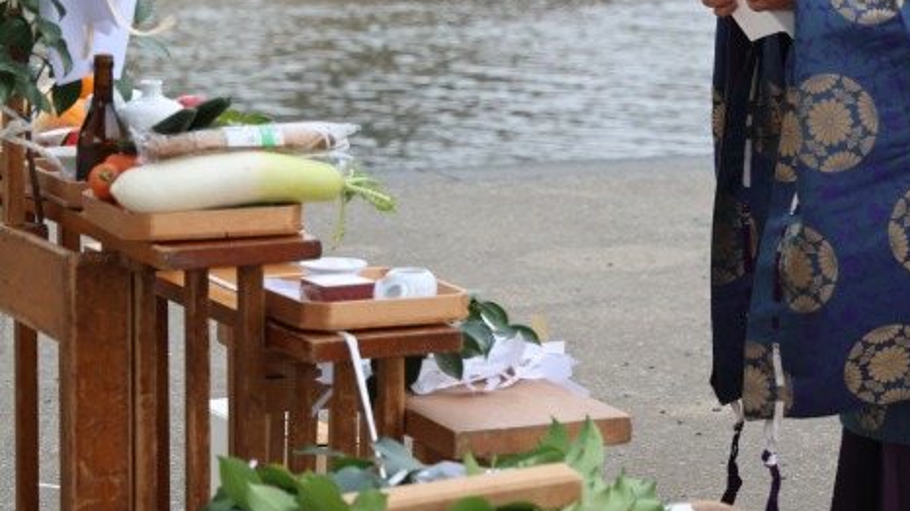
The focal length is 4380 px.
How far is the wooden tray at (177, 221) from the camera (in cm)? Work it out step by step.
Endpoints: (79, 215), (302, 230)
Real span ≈ 28.4 cm
Span in the image = √((302 − 79)² + (230 − 215)²) = 224 px
Depth = focal length × real span ÷ span in the image = 4380 × 28.4 ÷ 224 = 555.3 cm
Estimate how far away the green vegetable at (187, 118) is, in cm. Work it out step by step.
Endpoints: (152, 132), (231, 106)
Real span ≈ 11.1 cm
Span in the image = √((231 − 152)² + (132 − 106)²) = 83 px
Depth = focal length × real span ÷ span in the image = 4380 × 11.1 ÷ 83 = 585.8 cm
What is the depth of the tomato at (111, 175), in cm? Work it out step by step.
Endpoints: (125, 153), (92, 195)
Real span ≈ 7.1 cm
Span in the image = √((125 − 92)² + (195 − 153)²) = 53 px
Depth = focal length × real span ÷ span in the image = 4380 × 7.1 ÷ 53 = 586.8 cm
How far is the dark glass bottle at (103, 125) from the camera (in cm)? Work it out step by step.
Endpoints: (109, 55), (85, 180)
Real span ≈ 17.7 cm
Span in the image = √((109 − 85)² + (180 − 55)²) = 127 px
Depth = focal length × real span ÷ span in the image = 4380 × 17.7 ÷ 127 = 610.4 cm
